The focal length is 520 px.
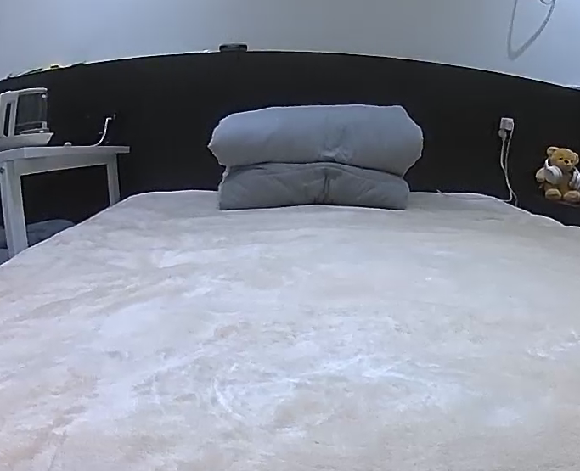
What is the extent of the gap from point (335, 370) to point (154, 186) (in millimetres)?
1855

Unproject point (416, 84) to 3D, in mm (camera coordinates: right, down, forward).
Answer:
(488, -653, 2125)

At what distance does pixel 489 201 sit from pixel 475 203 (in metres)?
0.12

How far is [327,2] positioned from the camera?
6.926 feet

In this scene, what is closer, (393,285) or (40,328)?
(40,328)

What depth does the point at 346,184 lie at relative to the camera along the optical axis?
170.1 cm

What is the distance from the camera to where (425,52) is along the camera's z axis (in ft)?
7.07

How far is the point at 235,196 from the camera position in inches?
67.60

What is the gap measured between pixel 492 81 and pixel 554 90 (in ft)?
1.03

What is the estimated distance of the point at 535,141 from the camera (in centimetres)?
217.0

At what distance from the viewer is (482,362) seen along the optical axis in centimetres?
41.0

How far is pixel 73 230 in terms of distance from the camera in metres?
1.27

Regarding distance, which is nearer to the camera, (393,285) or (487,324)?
(487,324)

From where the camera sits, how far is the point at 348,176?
1700 millimetres

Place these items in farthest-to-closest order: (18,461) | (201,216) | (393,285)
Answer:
1. (201,216)
2. (393,285)
3. (18,461)

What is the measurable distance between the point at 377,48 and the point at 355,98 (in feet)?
0.83

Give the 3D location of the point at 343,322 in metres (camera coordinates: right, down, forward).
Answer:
(0.054, 0.089, 0.528)

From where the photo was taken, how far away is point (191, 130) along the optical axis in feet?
6.94

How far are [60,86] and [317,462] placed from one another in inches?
86.53

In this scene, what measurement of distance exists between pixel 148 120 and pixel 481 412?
2.02 metres

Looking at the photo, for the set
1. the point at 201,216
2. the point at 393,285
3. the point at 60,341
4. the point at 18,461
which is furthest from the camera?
the point at 201,216

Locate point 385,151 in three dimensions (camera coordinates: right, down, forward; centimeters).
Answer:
(30.0, -28.0, 170.0)

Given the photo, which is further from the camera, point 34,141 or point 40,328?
point 34,141
